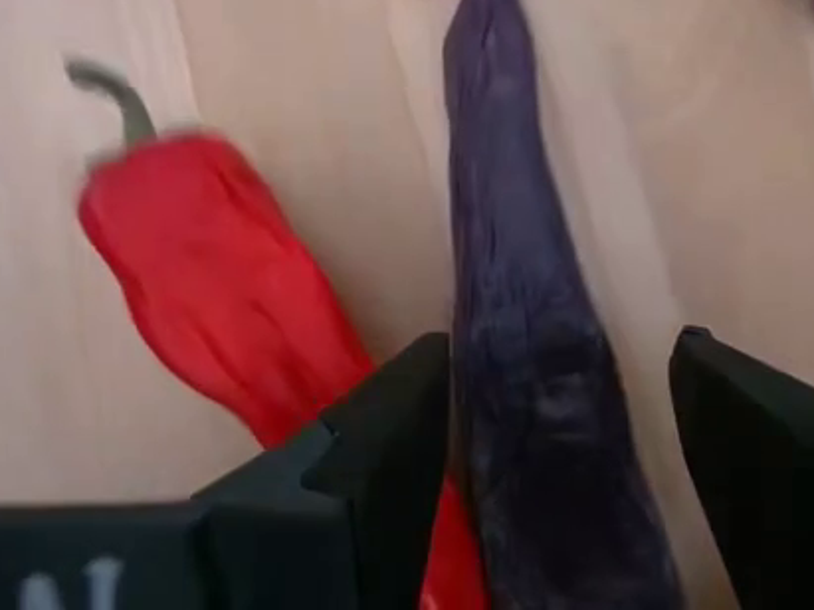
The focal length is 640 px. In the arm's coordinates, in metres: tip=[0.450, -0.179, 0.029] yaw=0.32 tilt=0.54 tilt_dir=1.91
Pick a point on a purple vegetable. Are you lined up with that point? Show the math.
Purple vegetable: at (517, 325)
Where the gripper would land: (567, 360)
Gap right in the picture ≈ -0.009 m
Gap up in the picture ≈ 0.006 m
Picture right, in the arm's axes = (cos(yaw), sin(yaw)) = (cos(0.32), sin(0.32)) = (0.949, 0.315)
Picture up, in the arm's axes = (-sin(yaw), cos(yaw)) = (-0.315, 0.949)
Move = gap right * picture right + gap up * picture up = -0.009 * (0.949, 0.315) + 0.006 * (-0.315, 0.949) = (-0.010, 0.003) m
Target = tip + move = (0.450, -0.179) + (-0.010, 0.003) = (0.440, -0.176) m
Length of the move = sqrt((-0.010)^2 + 0.003^2) = 0.010 m
Lined up (within 0.02 m)? 0.010 < 0.02, so yes
